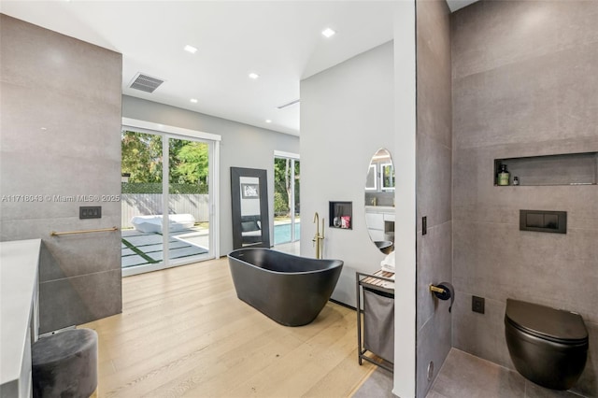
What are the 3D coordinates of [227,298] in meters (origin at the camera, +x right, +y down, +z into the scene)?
(-0.92, 1.28, 3.24)

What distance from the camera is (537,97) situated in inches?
71.0

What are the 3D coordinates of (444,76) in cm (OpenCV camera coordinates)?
(115, -97, 199)

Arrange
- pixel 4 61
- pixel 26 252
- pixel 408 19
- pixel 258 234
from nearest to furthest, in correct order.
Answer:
pixel 408 19 < pixel 26 252 < pixel 4 61 < pixel 258 234

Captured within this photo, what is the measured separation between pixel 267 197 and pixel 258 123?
1.67 m

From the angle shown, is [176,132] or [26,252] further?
[176,132]

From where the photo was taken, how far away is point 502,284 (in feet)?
6.43

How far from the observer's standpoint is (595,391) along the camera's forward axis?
1.62 metres

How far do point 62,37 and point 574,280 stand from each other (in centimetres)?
476

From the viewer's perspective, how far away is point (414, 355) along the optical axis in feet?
5.07

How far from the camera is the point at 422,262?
160 centimetres

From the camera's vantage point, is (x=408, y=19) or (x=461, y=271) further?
(x=461, y=271)

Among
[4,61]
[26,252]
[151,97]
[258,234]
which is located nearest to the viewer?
[26,252]

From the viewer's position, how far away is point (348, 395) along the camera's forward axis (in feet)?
5.54

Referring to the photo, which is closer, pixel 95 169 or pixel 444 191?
pixel 444 191

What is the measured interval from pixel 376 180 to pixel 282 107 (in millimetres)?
2567

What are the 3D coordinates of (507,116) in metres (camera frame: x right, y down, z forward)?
(1.59, -0.63, 1.92)

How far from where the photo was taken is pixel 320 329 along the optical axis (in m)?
2.51

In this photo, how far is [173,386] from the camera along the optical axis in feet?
5.81

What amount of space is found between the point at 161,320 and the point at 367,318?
7.07ft

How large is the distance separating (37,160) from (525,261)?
425 centimetres

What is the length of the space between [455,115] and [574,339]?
1.68 metres

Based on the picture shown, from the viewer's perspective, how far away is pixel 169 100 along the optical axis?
4.22 metres
